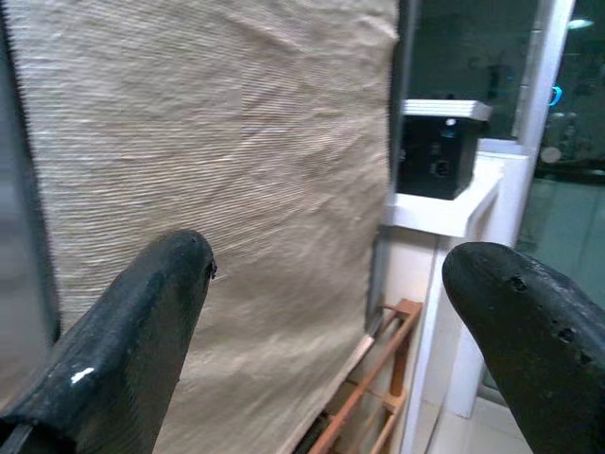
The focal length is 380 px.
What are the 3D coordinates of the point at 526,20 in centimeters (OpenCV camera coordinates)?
(50.4, -44.8, 86.2)

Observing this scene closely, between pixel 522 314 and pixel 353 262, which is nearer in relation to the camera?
pixel 522 314

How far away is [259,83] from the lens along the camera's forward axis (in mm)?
209

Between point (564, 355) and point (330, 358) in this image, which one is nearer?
point (564, 355)

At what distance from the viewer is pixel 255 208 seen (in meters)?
0.221

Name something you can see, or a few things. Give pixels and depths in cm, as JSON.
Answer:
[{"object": "cloth", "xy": [209, 142], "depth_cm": 18.7}]

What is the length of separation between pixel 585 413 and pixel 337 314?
0.307 m

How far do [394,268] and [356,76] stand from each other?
41.1 cm

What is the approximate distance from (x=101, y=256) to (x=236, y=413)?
0.142 metres

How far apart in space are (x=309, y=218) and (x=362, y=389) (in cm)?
25.6

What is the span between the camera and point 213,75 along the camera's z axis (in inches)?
7.17

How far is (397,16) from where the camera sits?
0.356 m

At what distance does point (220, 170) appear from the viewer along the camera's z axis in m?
0.195

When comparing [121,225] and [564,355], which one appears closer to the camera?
[564,355]

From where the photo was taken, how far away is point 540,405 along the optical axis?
6.9 centimetres

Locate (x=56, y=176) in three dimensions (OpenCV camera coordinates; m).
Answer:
(-0.098, -0.017, 0.151)

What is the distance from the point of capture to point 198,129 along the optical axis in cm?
18.1

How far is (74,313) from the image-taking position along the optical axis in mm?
168
